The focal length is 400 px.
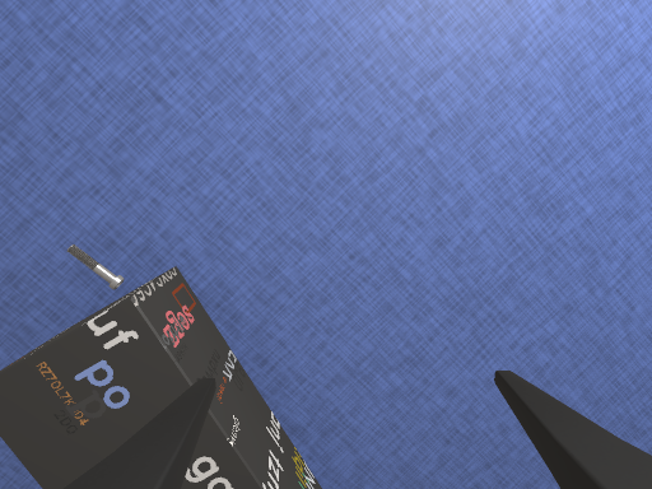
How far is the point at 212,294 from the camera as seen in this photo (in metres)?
0.220

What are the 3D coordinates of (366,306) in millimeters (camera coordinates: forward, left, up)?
(230, -23, -35)

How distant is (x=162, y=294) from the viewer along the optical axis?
0.584 feet

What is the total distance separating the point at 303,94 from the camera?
0.212 m

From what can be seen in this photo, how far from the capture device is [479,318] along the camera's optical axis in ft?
0.783

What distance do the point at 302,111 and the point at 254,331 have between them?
12.3 centimetres

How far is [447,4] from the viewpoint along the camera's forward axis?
0.701ft

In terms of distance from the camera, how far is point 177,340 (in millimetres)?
167

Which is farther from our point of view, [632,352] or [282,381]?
[632,352]

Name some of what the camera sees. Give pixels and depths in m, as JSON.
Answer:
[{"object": "box", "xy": [131, 383], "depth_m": 0.155}, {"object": "bolt", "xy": [96, 266], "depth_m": 0.206}]

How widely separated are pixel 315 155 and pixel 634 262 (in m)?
0.205

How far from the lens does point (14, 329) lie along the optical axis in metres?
0.211

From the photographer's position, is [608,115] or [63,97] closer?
[63,97]

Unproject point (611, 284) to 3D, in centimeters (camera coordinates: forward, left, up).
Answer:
(24.5, -17.5, -2.5)

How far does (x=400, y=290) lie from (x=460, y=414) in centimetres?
8.8

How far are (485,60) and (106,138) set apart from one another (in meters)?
0.205

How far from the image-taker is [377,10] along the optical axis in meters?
0.210

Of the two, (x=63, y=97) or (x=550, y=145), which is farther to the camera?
(x=550, y=145)
